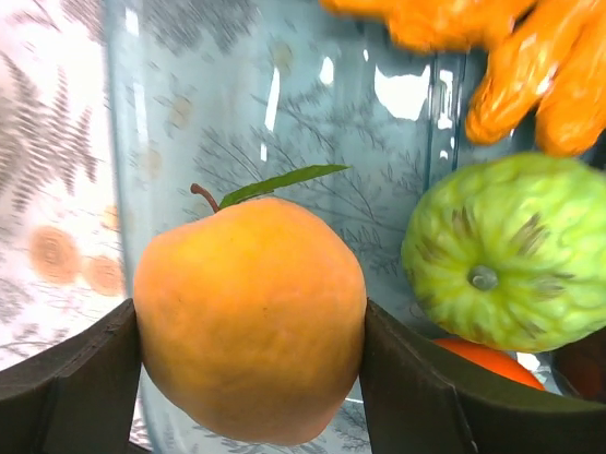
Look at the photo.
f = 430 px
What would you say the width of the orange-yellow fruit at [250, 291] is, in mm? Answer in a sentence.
Width-wise, the orange-yellow fruit at [250, 291] comes in at 66mm.
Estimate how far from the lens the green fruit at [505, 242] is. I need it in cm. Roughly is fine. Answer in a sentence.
The green fruit at [505, 242] lies at roughly 13cm from the camera.
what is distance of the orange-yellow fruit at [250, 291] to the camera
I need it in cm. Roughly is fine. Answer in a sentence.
The estimated depth of the orange-yellow fruit at [250, 291] from the camera is 11cm.
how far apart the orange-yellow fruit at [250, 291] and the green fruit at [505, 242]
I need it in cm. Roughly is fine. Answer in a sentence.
The green fruit at [505, 242] lies at a distance from the orange-yellow fruit at [250, 291] of about 8cm.
